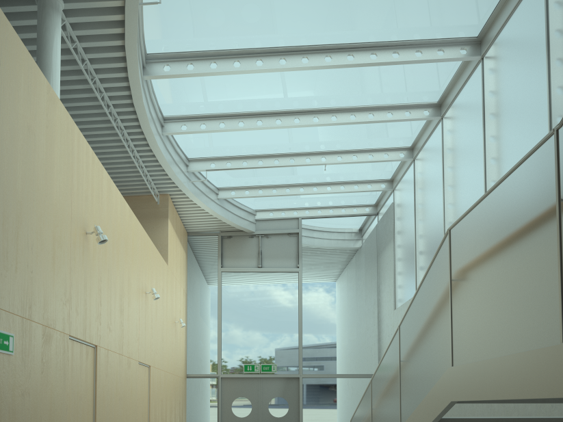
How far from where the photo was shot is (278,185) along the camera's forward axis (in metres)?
13.3

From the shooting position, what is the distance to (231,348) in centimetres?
1386

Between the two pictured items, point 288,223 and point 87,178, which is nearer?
point 87,178

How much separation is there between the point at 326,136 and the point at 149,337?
4.77 meters

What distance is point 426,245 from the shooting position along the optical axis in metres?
10.6

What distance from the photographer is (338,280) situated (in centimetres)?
1450

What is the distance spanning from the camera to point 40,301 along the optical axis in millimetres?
4687

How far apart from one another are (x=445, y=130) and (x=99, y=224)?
585cm

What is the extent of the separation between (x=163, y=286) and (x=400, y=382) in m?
6.31

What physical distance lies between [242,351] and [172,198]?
13.5 ft

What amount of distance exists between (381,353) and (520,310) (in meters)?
11.0

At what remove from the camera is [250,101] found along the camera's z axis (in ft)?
31.8

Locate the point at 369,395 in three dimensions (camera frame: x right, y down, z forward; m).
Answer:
(1.10, 2.25, 6.98)

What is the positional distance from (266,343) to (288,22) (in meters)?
8.06

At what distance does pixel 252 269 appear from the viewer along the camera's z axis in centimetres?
1447

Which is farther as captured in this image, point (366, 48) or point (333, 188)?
point (333, 188)

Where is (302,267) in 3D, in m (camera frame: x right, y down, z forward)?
(0.51, 1.38, 14.56)

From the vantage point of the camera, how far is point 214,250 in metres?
14.6

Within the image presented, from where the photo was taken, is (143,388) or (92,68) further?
(143,388)

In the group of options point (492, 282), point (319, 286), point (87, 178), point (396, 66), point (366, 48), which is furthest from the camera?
point (319, 286)

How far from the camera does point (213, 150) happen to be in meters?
11.3

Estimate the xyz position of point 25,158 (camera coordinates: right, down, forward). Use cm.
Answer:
(-195, -38, 469)

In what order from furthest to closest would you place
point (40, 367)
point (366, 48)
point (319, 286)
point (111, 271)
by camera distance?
point (319, 286), point (366, 48), point (111, 271), point (40, 367)
